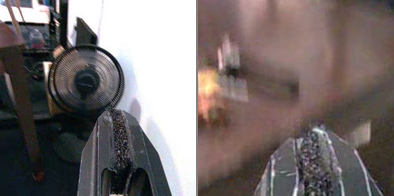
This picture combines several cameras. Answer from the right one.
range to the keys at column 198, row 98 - 15 inches.
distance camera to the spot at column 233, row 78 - 16 inches.
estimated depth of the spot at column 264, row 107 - 14 inches.
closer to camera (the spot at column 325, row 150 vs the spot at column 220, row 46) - The spot at column 325, row 150.
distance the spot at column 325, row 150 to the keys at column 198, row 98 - 12 inches.
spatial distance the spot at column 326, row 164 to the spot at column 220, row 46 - 16 inches.
